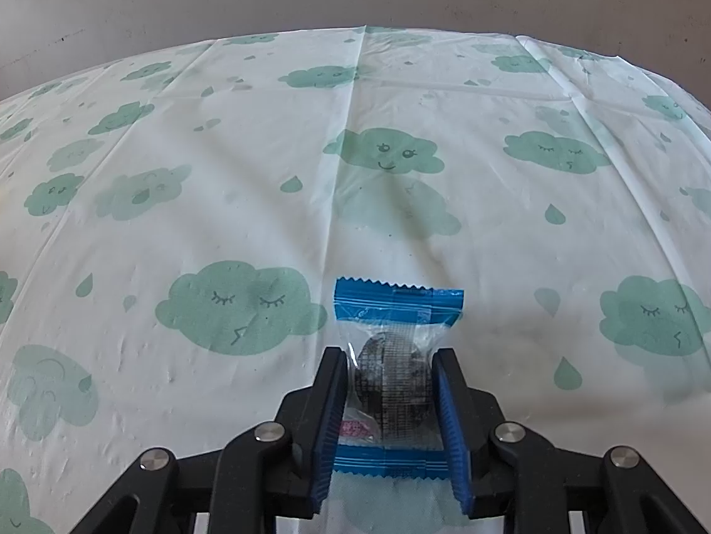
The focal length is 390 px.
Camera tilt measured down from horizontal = 51 degrees
